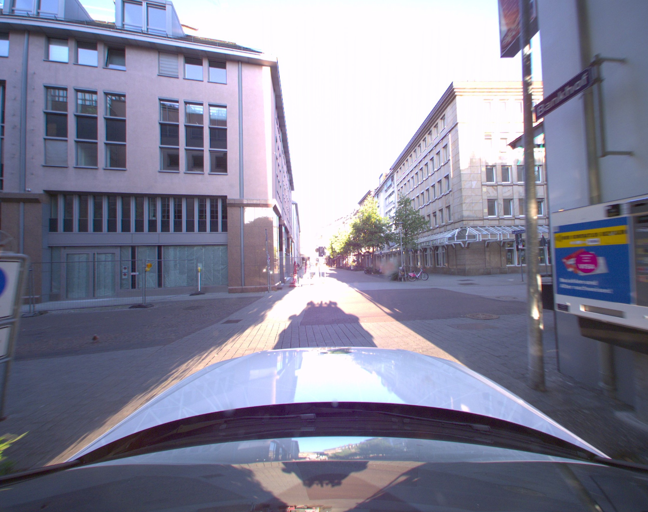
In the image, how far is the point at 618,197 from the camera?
2.41m

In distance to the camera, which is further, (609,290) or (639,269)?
(609,290)

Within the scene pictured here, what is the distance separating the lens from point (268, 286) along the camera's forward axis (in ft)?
44.4

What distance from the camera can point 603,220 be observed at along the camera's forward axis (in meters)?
2.10

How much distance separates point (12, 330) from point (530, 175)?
583cm

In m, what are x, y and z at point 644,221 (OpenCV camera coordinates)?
(2.39, -0.25, 1.84)

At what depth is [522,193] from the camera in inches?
109

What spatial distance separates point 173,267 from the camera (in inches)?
550

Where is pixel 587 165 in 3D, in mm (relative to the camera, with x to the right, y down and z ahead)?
(2798, -950, 2623)

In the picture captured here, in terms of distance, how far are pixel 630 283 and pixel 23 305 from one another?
574 centimetres

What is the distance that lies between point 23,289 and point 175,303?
927 cm

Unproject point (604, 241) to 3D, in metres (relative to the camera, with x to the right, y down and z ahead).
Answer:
(2.39, -0.11, 2.10)

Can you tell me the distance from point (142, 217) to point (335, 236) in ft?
216

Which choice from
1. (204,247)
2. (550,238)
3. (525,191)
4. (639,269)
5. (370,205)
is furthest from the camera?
(370,205)

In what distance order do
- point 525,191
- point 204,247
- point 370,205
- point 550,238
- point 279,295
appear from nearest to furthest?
point 550,238
point 525,191
point 279,295
point 204,247
point 370,205

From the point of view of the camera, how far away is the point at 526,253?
9.15 ft

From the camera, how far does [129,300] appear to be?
1232 centimetres

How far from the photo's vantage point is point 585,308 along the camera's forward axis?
88.7 inches

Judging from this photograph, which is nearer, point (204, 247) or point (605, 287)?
point (605, 287)

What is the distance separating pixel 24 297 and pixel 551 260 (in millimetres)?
5682

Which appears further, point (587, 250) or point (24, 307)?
point (24, 307)

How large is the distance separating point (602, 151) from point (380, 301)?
25.3ft

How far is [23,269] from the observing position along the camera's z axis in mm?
2607
